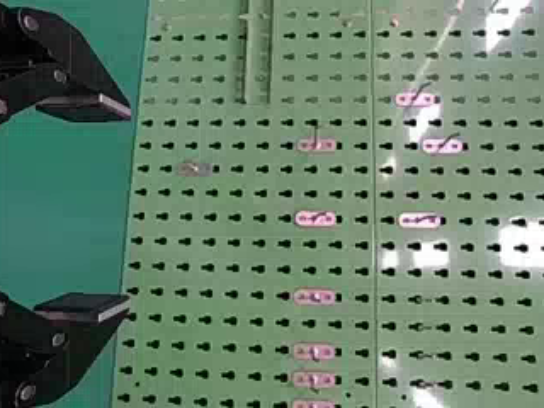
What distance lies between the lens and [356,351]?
2.190 feet

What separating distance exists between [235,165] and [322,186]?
0.18m

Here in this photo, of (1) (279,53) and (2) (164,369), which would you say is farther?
(1) (279,53)

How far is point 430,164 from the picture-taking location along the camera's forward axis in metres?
0.70

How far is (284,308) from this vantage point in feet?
2.24

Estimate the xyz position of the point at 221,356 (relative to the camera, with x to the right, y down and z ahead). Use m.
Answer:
(-0.092, 0.282, 0.679)

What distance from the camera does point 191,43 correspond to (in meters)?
0.81

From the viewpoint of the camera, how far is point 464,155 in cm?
70.0

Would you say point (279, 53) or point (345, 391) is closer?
point (345, 391)

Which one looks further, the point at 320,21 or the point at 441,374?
the point at 320,21

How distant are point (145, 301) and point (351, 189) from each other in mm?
452

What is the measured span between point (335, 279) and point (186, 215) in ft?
1.08

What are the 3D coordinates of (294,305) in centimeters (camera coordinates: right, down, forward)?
(4.4, 18.9, 68.2)

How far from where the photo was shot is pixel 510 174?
696mm

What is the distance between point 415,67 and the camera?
74.0 centimetres

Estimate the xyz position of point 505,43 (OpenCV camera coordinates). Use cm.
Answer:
(47.9, -32.9, 72.9)

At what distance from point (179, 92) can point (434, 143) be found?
0.54 m

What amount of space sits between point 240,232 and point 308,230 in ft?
0.43

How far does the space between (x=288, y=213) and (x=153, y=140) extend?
0.32 metres

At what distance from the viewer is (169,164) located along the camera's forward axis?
763mm

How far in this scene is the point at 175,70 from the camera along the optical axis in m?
0.80
